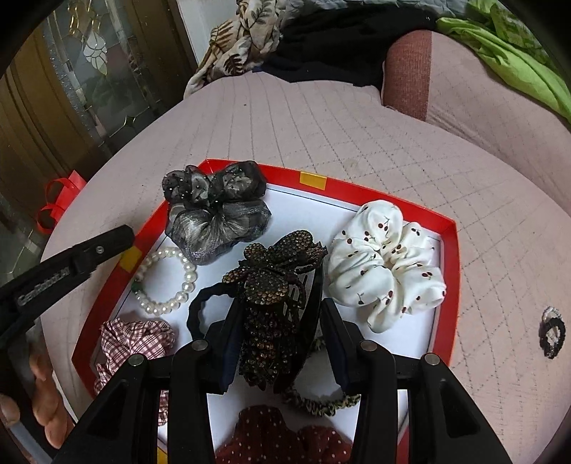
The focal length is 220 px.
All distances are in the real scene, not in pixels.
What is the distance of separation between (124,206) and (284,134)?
0.260 metres

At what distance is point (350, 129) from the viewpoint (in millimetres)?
279

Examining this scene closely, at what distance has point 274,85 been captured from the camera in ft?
1.298

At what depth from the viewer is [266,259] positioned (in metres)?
0.110

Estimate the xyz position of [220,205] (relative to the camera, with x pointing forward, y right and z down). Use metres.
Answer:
(0.163, -0.047, -0.032)

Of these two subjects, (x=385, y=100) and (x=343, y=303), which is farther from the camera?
(x=385, y=100)

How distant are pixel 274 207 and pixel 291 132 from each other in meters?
0.155

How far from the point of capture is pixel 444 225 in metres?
0.150

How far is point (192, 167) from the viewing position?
0.161 m

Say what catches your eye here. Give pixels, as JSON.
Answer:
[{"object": "red tray", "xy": [448, 286]}, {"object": "black hair tie", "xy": [196, 308]}]

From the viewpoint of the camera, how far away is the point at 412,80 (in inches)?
10.78

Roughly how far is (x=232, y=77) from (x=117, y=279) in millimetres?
619

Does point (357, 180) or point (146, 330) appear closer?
point (146, 330)

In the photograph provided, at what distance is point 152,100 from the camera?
2.174 ft

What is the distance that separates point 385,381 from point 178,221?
16.2 cm

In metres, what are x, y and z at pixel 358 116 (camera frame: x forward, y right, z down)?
(0.303, 0.127, -0.218)

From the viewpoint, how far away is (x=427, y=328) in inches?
4.95

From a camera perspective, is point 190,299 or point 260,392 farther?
point 190,299
